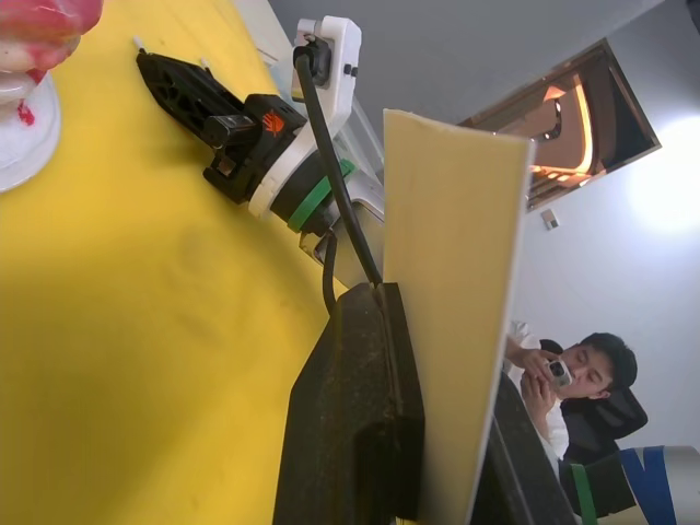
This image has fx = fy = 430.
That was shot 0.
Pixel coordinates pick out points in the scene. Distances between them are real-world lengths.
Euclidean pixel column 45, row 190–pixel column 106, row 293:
4.7 cm
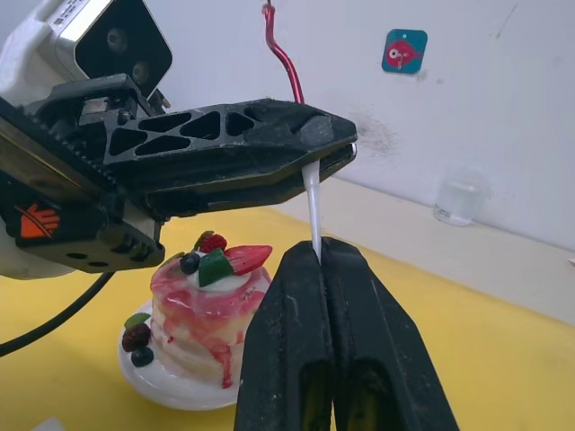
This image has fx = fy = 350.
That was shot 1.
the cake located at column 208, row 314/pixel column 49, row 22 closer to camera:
Pixel column 49, row 22
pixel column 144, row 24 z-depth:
13.8 cm
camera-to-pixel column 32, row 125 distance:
7.9 cm
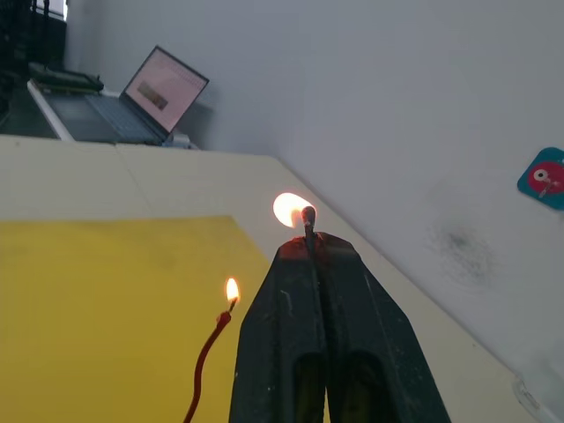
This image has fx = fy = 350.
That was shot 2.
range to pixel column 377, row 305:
6.8 cm
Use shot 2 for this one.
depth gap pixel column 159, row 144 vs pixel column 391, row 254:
28.6 cm
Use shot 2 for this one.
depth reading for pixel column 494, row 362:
52.6 cm
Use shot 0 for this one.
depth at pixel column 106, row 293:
16.5 cm
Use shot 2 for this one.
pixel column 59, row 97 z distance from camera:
94.7 cm
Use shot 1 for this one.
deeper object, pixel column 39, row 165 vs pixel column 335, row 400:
Pixel column 39, row 165
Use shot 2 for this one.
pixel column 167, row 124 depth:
102.6 cm
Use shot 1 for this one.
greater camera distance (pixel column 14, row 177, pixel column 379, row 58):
Pixel column 379, row 58
